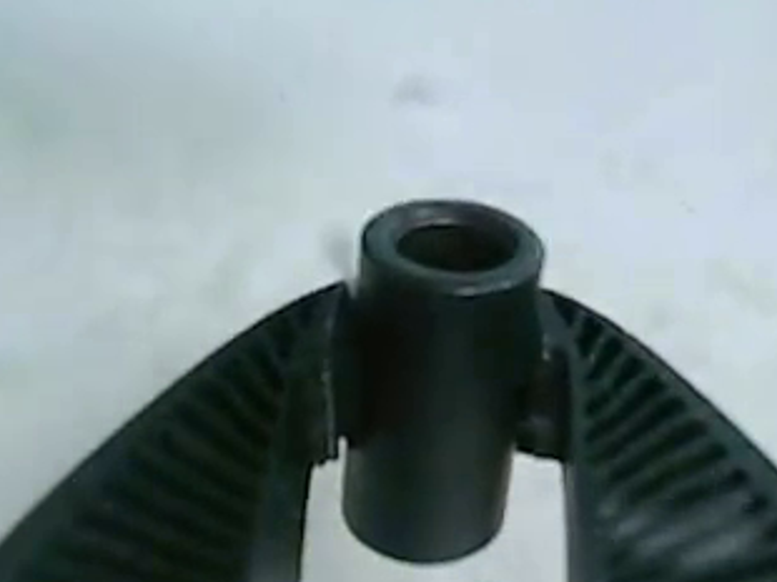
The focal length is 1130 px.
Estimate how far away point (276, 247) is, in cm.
27.7
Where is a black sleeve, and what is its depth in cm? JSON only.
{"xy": [437, 375], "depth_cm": 11.9}
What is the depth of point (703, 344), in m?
0.27
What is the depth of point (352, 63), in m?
0.34
